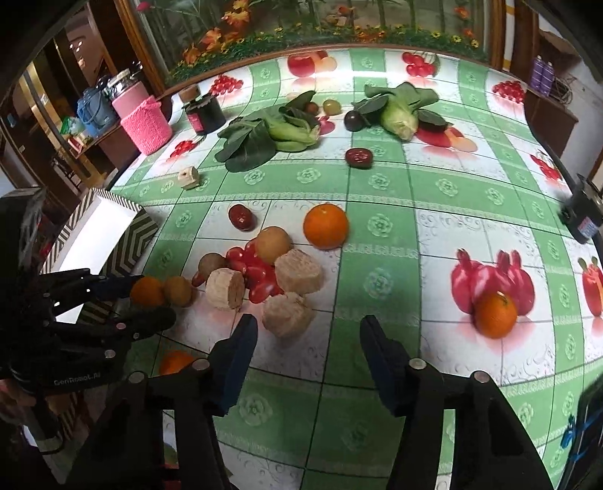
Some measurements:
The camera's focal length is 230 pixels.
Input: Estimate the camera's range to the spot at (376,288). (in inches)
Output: 6in
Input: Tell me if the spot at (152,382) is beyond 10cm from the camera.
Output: No
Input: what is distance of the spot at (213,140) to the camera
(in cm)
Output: 30cm
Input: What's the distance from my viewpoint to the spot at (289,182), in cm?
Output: 22cm
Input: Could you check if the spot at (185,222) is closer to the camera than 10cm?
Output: No
